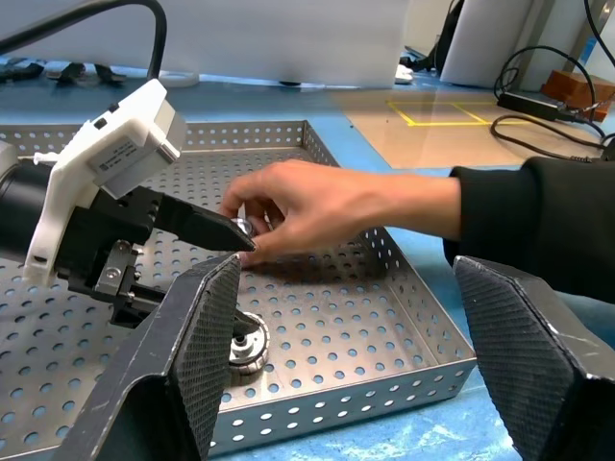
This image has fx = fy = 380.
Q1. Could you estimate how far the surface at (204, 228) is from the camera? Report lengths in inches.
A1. 10.0 inches

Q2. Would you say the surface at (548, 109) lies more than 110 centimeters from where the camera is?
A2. no

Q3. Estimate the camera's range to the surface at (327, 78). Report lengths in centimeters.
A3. 76.9 centimeters

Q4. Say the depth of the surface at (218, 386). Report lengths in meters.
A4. 0.081 meters

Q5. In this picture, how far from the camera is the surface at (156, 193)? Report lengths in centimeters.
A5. 24.3 centimeters

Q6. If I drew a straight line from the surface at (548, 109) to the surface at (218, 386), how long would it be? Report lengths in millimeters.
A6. 848 millimeters

